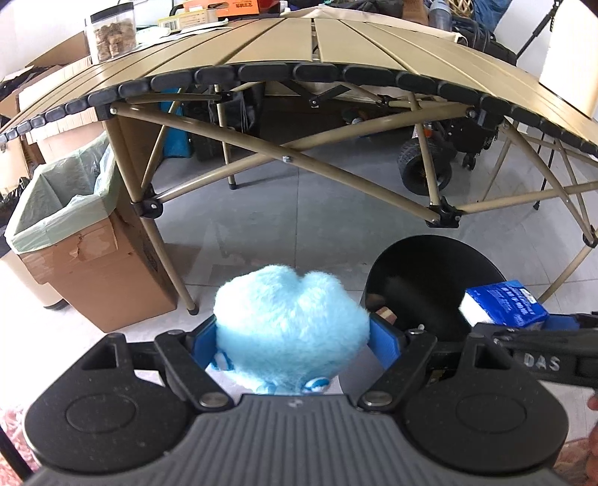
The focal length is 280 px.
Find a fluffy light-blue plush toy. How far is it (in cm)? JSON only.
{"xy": [287, 331], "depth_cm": 11.2}
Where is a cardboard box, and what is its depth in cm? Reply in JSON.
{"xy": [107, 268], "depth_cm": 40.4}
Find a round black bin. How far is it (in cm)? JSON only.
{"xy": [422, 276], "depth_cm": 41.4}
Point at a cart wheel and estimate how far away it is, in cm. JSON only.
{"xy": [410, 161], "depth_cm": 74.9}
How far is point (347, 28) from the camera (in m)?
0.316
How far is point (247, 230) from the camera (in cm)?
73.3
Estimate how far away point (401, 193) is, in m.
0.835
